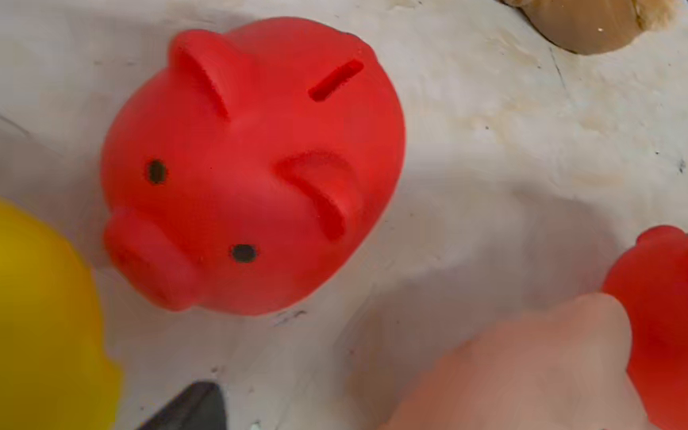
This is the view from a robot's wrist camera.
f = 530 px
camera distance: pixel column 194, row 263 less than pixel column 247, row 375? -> yes
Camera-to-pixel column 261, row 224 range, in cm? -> 19.0
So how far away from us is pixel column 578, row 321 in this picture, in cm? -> 21.5
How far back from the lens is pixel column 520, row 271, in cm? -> 34.3
